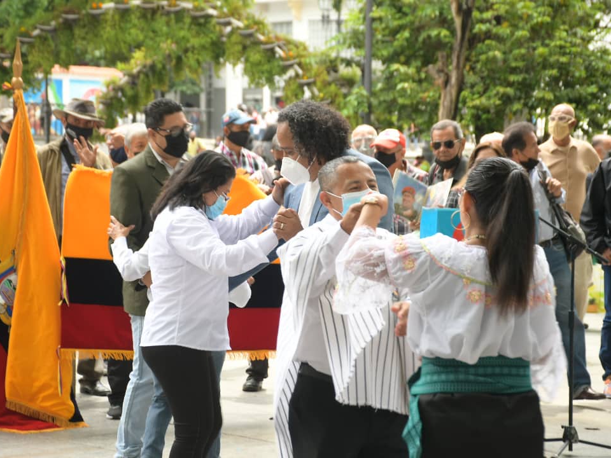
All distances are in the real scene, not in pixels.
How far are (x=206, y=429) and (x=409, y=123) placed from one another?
15.7 meters

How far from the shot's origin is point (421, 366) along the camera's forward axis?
136 inches

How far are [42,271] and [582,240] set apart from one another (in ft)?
11.4

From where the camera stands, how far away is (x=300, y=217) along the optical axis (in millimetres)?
4418

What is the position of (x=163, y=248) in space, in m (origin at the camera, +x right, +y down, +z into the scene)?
(-0.66, 0.09, 4.82)

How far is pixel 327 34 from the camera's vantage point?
136 ft

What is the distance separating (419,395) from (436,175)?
184 inches

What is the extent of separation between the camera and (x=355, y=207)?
3.60 metres

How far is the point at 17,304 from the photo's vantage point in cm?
667

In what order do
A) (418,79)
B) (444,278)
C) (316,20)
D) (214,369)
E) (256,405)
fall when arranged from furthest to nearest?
(316,20) → (418,79) → (256,405) → (214,369) → (444,278)

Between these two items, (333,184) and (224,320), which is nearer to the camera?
(333,184)

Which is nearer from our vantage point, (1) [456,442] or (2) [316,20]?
(1) [456,442]

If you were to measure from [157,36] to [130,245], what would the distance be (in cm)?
703

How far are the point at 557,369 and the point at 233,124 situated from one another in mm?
5482

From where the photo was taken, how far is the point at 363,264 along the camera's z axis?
3.39 metres

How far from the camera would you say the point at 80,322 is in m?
6.82

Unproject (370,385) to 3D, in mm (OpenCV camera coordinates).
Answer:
(232, 555, 3709)

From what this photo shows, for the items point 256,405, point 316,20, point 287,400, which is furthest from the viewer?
point 316,20

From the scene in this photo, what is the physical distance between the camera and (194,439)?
4613 millimetres

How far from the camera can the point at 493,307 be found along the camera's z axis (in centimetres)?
332

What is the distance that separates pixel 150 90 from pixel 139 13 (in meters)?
2.05

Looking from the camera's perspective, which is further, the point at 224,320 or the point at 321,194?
the point at 224,320

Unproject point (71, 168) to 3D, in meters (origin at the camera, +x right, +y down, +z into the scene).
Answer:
(-1.70, -0.44, 7.56)
